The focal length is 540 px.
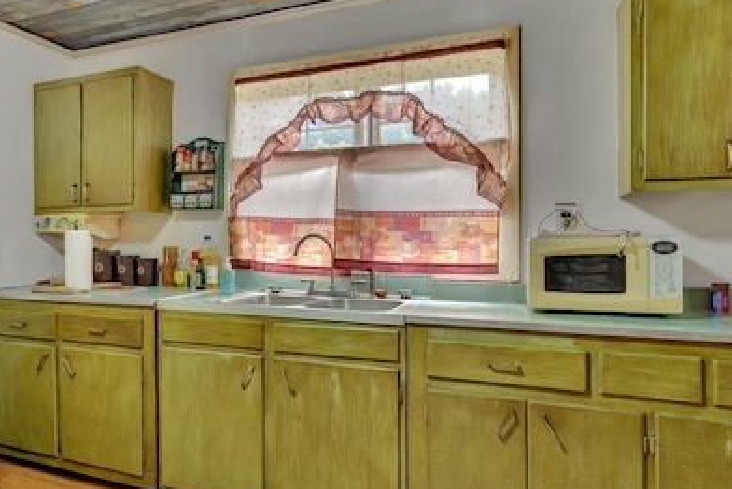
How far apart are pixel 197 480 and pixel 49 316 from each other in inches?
44.3

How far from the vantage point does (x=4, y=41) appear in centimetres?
286

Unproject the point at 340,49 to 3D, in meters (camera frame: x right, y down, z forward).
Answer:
(-0.15, -1.03, 2.84)

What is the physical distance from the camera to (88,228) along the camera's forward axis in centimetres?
295

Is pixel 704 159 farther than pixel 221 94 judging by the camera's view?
No

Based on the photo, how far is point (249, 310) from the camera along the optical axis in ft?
7.43

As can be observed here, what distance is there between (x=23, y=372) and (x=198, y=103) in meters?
1.79

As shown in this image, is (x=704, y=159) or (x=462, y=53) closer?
(x=704, y=159)

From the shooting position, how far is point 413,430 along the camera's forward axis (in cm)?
209

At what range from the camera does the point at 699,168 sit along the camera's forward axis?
2.14 m

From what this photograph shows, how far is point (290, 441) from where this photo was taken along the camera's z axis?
2218 mm

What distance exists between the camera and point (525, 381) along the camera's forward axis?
1.98 metres

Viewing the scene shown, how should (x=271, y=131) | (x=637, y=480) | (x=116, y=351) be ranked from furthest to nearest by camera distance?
(x=271, y=131) > (x=116, y=351) > (x=637, y=480)

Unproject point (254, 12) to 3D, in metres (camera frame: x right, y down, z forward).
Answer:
(-0.63, -1.30, 2.95)

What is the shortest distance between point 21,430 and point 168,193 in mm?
1531

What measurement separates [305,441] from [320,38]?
2.04 m

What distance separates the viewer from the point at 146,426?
7.84 feet

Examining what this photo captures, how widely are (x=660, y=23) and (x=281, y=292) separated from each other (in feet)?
6.40

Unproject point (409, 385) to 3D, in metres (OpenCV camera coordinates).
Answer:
(0.15, 0.54, 2.09)

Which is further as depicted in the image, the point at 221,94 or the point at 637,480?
the point at 221,94

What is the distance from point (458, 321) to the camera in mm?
2019

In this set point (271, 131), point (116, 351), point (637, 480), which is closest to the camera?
point (637, 480)

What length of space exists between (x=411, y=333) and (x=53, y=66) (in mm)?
2865
